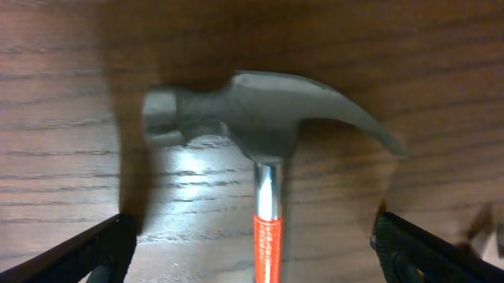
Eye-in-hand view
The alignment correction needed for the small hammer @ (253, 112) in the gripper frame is 0 cm to the right and 5 cm up.
